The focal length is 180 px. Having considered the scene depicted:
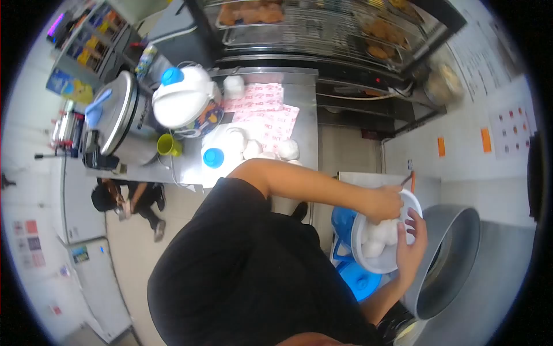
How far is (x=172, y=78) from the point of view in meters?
0.49

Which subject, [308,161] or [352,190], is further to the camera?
[308,161]

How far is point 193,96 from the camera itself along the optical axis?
1.698 feet

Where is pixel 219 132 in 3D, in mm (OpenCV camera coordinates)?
(-222, -190, 732)

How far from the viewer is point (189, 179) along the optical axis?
2.470 feet

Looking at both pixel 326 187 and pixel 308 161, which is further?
pixel 308 161

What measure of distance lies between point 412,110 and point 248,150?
4.790ft

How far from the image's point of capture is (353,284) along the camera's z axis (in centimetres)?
61.4

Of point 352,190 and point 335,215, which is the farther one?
point 335,215

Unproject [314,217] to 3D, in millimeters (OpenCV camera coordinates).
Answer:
(377, 352, 1462)

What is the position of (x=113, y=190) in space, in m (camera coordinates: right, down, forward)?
(-1.186, 0.106, 0.935)

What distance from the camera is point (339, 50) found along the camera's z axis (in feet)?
2.02

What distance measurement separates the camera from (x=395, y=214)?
0.34 m

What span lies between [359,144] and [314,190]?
4.956ft

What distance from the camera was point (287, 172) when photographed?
32.4 centimetres

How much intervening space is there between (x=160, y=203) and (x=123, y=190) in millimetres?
474

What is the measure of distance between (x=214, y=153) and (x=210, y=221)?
527mm

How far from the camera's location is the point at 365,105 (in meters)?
1.30

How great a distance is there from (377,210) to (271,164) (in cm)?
24.4

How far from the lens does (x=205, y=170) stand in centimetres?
74.3

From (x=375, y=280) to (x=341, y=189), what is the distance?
25.03 inches
